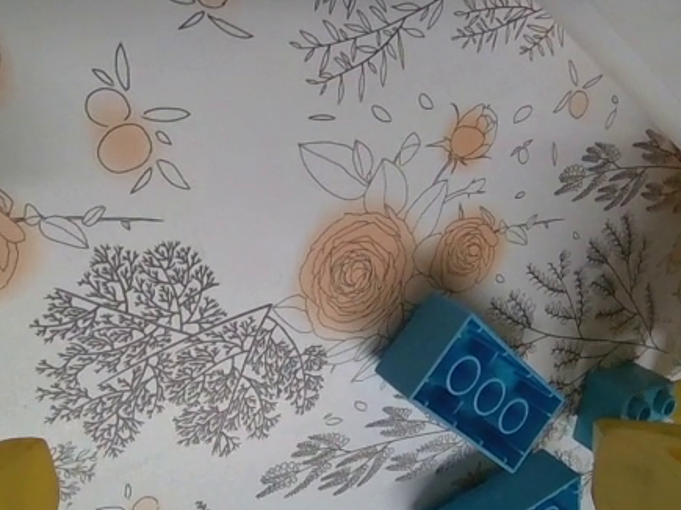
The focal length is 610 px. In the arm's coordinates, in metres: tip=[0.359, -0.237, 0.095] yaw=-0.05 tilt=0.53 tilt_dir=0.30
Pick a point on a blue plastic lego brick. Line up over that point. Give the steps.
Blue plastic lego brick: at (448, 362)
Going straight down, the gripper lands at: (177, 300)
Gap right in the picture ≈ 0.075 m
Gap up in the picture ≈ -0.028 m
Picture right, in the arm's axes = (cos(yaw), sin(yaw)) = (cos(-0.05), sin(-0.05)) = (0.999, -0.050)
Picture up, in the arm's axes = (-sin(yaw), cos(yaw)) = (0.050, 0.999)
Move = gap right · picture right + gap up · picture up = 0.075 · (0.999, -0.050) + (-0.028) · (0.050, 0.999) = (0.074, -0.032) m
Goal = tip + move = (0.359, -0.237) + (0.074, -0.032) = (0.433, -0.269) m
Distance to move = √(0.074² + (-0.032)²) = 0.081 m
Lined up before moving (within 0.02 m)? 0.081 ≥ 0.02, so no
